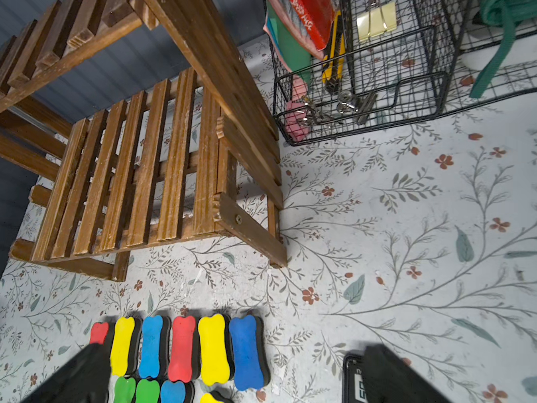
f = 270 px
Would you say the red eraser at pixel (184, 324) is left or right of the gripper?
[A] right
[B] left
[B] left

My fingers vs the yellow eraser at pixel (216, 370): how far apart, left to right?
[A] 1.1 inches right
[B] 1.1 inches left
[B] 1.1 inches left

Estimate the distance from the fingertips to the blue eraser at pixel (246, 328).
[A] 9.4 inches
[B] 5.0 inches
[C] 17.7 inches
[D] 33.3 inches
[A] 9.4 inches

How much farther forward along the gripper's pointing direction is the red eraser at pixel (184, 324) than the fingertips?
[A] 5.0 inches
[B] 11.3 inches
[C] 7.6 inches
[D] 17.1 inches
[C] 7.6 inches

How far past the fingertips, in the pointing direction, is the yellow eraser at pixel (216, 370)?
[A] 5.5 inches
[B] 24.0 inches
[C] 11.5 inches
[A] 5.5 inches

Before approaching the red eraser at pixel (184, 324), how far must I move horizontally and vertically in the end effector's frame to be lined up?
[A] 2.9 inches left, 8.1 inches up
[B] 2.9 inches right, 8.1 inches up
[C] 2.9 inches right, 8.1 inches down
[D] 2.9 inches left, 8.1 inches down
[D] 2.9 inches left, 8.1 inches down

